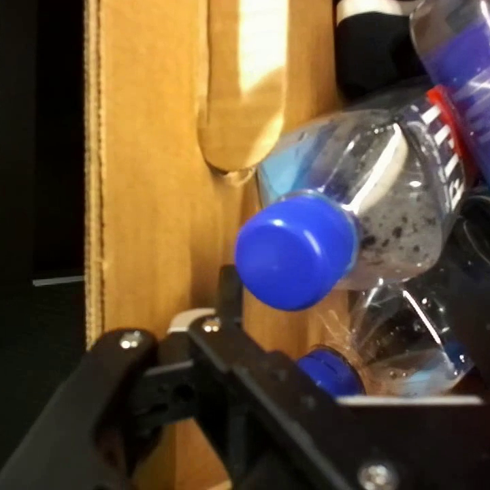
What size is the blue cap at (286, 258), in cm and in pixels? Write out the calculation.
Actual size ≈ 3.5 cm
Opposite edges: (252, 293), (338, 207)
Apparent size = √((338 − 252)² + (293 − 207)²) = 122 px
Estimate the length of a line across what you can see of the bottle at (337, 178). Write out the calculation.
Actual size ≈ 6.1 cm
Opposite edges: (318, 121), (374, 284)
Apparent size = √((374 − 318)² + (284 − 121)²) = 172 px
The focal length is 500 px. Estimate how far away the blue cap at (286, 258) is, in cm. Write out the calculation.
Depth = focal length × actual size / apparent size = 500 × 3.5 / 122 = 14.3 cm
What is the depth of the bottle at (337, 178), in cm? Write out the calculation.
Depth = focal length × actual size / apparent size = 500 × 6.1 / 172 = 17.7 cm
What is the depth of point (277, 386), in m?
0.092
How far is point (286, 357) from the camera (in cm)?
10.2
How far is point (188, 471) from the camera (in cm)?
15.3
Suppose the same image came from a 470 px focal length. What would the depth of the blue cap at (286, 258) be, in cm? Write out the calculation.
Depth = focal length × actual size / apparent size = 470 × 3.5 / 122 = 13.5 cm
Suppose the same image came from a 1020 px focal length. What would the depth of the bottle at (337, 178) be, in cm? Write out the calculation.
Depth = focal length × actual size / apparent size = 1020 × 6.1 / 172 = 36.2 cm
